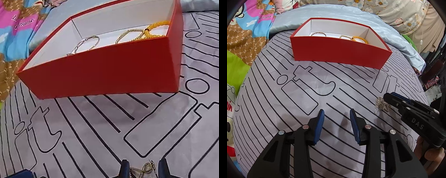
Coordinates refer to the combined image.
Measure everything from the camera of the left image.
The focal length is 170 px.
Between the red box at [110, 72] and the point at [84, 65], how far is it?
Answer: The point at [84, 65] and the red box at [110, 72] are 1.1 inches apart.
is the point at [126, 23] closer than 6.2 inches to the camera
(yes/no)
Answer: no
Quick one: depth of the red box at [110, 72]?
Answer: Along the camera's viewing axis, the red box at [110, 72] is 6.8 inches out.
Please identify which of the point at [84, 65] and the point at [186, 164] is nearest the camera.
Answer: Between the point at [84, 65] and the point at [186, 164], the one more in the foreground is the point at [186, 164].
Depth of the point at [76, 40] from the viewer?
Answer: Measured from the camera, the point at [76, 40] is 14.4 inches away.
